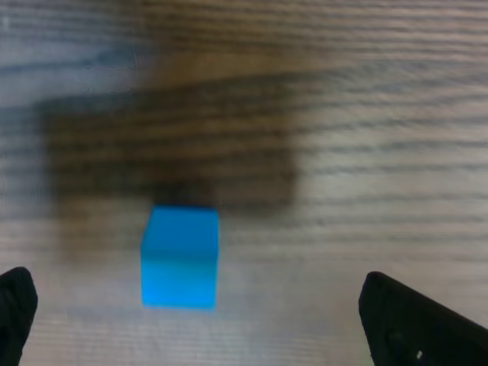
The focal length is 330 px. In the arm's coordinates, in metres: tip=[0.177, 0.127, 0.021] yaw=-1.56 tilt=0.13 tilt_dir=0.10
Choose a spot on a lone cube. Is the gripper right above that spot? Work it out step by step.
Lone cube: at (180, 257)
Going straight down, the gripper lands at: (197, 269)
Error right in the image: about -0.005 m
Error up in the image: about 0.004 m
Image right, in the arm's axes = (cos(yaw), sin(yaw)) = (cos(-1.56), sin(-1.56)) = (0.011, -1.000)
Image up, in the arm's axes = (-sin(yaw), cos(yaw)) = (1.000, 0.011)
Move = error right * image right + error up * image up = -0.005 * (0.011, -1.000) + 0.004 * (1.000, 0.011) = (0.004, 0.005) m
Goal = tip + move = (0.177, 0.127) + (0.004, 0.005) = (0.181, 0.132) m
Length of the move = sqrt(0.004^2 + 0.005^2) = 0.006 m
Lined up (within 0.02 m)? 0.006 < 0.02, so yes
